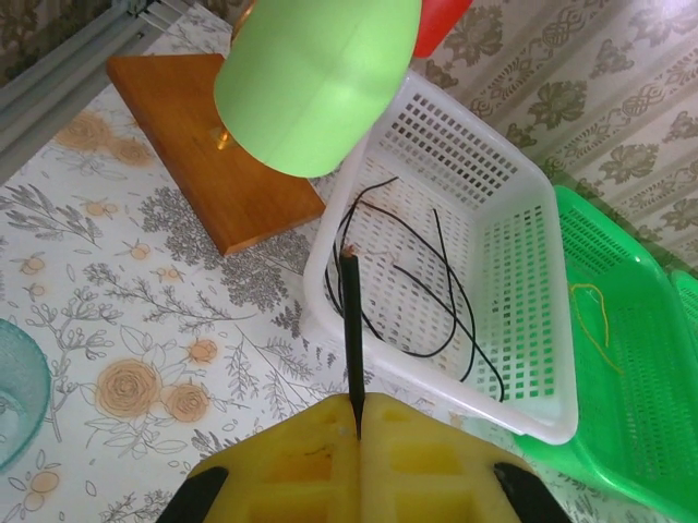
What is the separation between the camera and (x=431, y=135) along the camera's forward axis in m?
0.519

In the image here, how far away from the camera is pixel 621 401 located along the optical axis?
0.561 m

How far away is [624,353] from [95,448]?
25.15 inches

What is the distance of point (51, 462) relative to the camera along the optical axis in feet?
0.819

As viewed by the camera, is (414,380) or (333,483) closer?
(333,483)

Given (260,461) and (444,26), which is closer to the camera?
(260,461)

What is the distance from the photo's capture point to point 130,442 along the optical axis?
0.274 metres

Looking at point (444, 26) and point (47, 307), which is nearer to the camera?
point (47, 307)

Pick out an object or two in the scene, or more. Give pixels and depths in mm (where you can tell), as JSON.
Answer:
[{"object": "orange wooden board", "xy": [207, 142], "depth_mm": 395}, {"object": "light green cup", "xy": [316, 76], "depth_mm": 181}, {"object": "thin black cable", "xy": [352, 327]}]

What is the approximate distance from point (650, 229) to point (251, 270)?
0.620 metres

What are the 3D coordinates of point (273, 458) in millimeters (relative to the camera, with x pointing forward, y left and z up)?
(70, 13, -32)

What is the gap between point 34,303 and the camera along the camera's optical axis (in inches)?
11.06

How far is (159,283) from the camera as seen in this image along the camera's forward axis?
330 millimetres

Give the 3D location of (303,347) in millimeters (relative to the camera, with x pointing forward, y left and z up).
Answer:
(370, 43, -74)

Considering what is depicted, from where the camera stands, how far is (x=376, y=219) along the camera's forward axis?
0.486 metres

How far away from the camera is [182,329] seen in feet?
1.061

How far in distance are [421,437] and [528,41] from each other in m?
0.535

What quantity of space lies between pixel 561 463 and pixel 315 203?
1.136 ft
